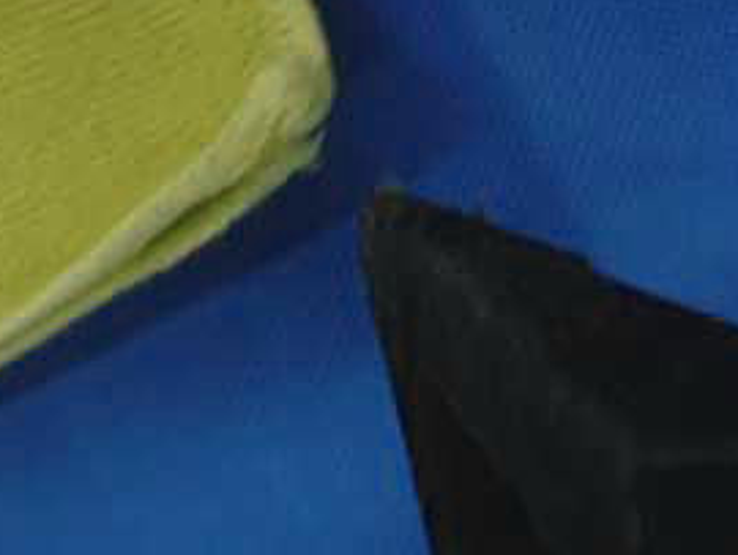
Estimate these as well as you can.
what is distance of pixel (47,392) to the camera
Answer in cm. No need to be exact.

24

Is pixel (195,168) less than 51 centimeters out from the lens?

Yep.

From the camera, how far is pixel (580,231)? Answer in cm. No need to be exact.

24

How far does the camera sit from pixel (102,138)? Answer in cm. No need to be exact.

24

